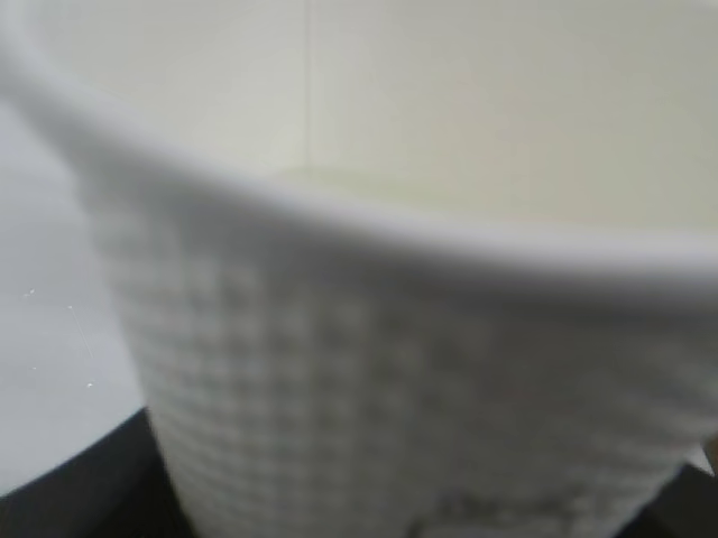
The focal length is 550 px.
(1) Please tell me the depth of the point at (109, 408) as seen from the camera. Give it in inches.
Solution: 8.5
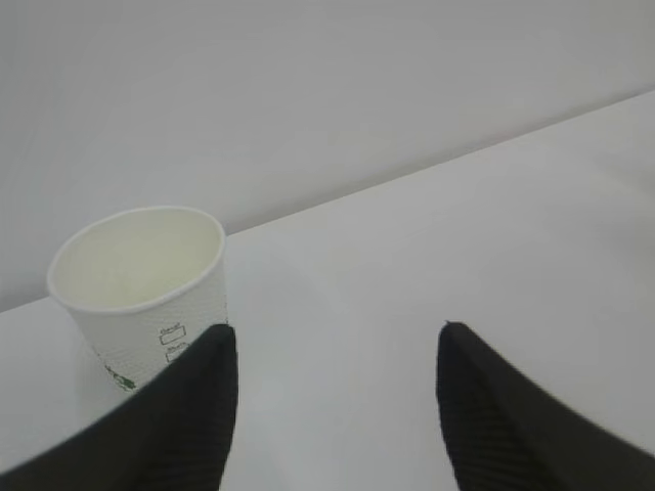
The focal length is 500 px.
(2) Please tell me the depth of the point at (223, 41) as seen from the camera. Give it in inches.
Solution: 15.8
